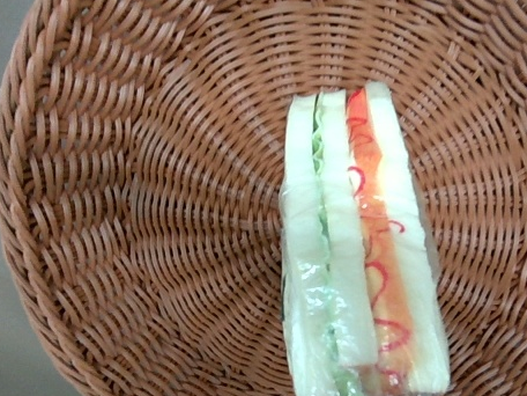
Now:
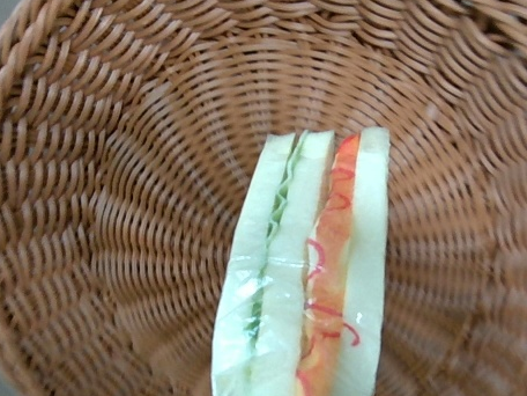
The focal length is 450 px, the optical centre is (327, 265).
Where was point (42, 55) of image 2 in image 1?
[67, 40]
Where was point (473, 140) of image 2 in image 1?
[497, 75]
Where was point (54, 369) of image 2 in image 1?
[110, 362]
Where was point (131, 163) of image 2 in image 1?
[160, 147]
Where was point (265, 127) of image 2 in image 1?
[290, 90]
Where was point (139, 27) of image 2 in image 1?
[156, 3]
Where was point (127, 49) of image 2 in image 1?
[146, 28]
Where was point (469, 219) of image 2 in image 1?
[504, 155]
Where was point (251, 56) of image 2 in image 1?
[267, 21]
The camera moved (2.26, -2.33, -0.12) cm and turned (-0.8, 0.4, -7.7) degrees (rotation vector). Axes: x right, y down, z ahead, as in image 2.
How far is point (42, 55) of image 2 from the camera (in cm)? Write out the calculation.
In image 1: (67, 40)
Lens distortion: small
Without the rotation = (67, 40) rotated by (0.8, -0.4, 7.7) degrees = (94, -2)
Shift in y = -2 − 55 = -57 px
Pixels from centre = -2 − 265 = -267 px
Depth = (focal length × move down − pixels from centre × move ahead) / shift = (450 × (-2.33) − (-267) × (-0.12)) / (-57) = (-1048.5 − 32.04) / (-57) = -1080.54 / (-57) = 19.0 cm
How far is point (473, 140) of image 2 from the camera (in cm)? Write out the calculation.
In image 1: (497, 75)
Lens distortion: small
Without the rotation = (497, 75) rotated by (0.8, -0.4, 7.7) degrees = (519, 93)
Shift in y = 93 − 140 = -47 px
Pixels from centre = 93 − 265 = -172 px
Depth = (focal length × move down − pixels from centre × move ahead) / shift = (450 × (-2.33) − (-172) × (-0.12)) / (-47) = (-1048.5 − 20.64) / (-47) = -1069.14 / (-47) = 22.7 cm
